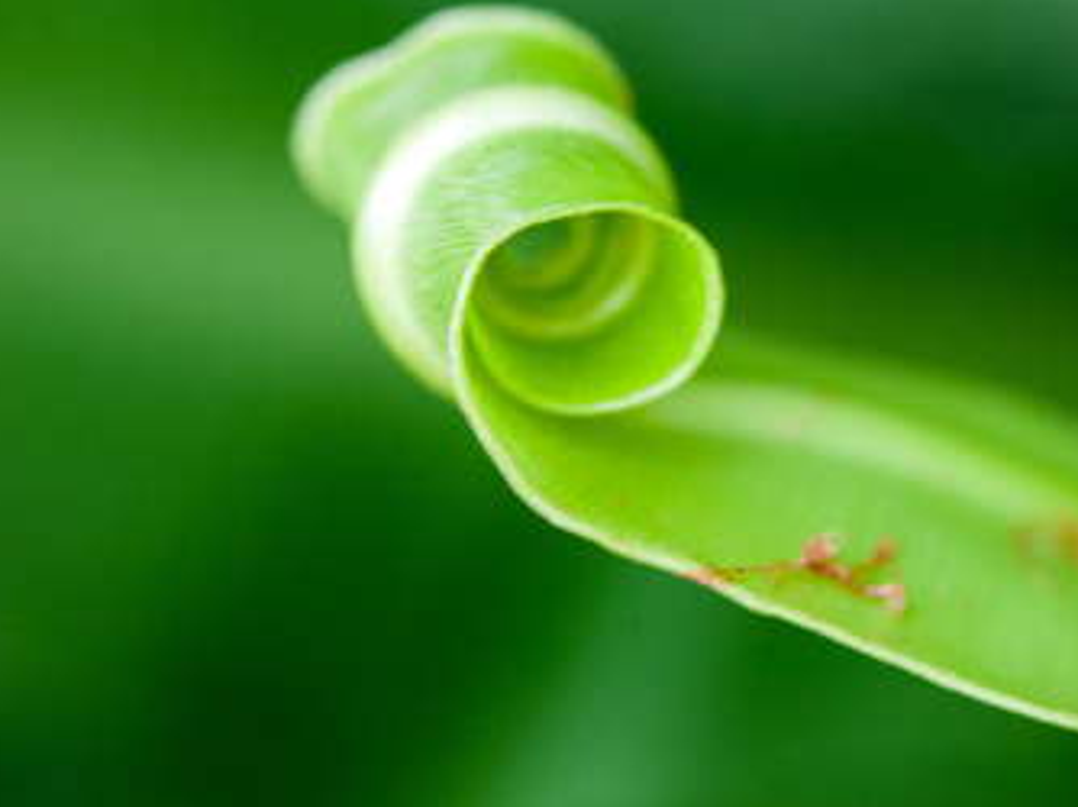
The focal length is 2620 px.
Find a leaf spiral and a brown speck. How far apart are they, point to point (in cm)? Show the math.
Leaf spiral: at (511, 214), depth ≈ 17.3 cm
Brown speck: at (827, 569), depth ≈ 18.4 cm
Offset in the image plane ≈ 3.3 cm
Depth offset = 18.4 - 17.3 = 1.1 cm
Distance = √(offset in the image plane² + depth offset²) = √(3.3² + 1.1²) = 3.5 cm
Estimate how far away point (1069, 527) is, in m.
0.211
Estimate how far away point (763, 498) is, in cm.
19.3
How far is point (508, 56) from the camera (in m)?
0.190
